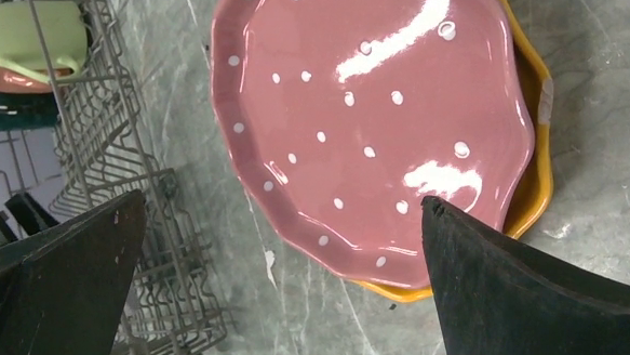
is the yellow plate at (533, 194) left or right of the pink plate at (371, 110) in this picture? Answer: right
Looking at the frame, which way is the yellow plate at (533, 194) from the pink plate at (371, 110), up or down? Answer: down
